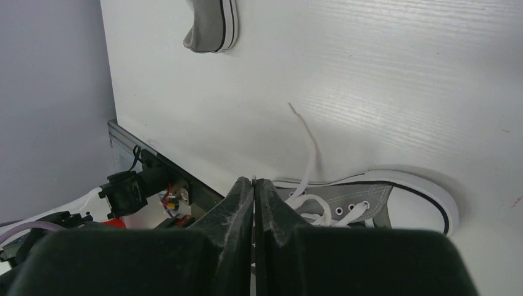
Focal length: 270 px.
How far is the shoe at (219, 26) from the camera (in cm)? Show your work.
Real size ≈ 6.4 cm
Edges: (192, 26), (238, 26)
Apparent size = 238 - 192 = 46 px
Distance from the camera = focal length · real size / apparent size = 270 · 6.4 / 46 = 37.6 cm
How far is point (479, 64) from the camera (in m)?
0.23
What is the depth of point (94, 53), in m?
0.69
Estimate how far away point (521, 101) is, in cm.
21.7
